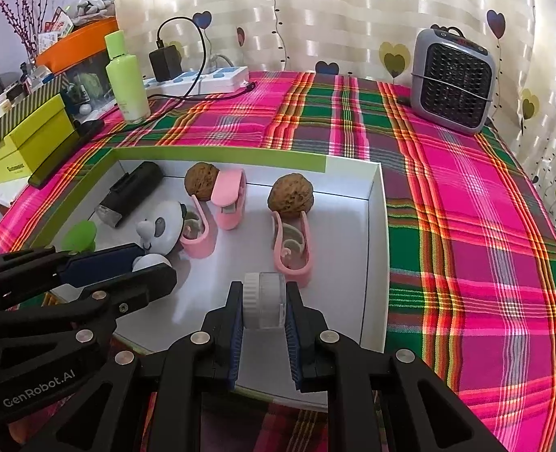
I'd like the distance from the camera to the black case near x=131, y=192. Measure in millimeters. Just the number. 178
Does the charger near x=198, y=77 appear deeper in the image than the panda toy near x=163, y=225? yes
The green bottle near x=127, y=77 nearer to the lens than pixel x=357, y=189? no
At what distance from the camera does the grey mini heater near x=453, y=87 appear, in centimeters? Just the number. 21.9
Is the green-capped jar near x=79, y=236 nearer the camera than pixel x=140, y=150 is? yes
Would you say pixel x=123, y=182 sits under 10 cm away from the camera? no
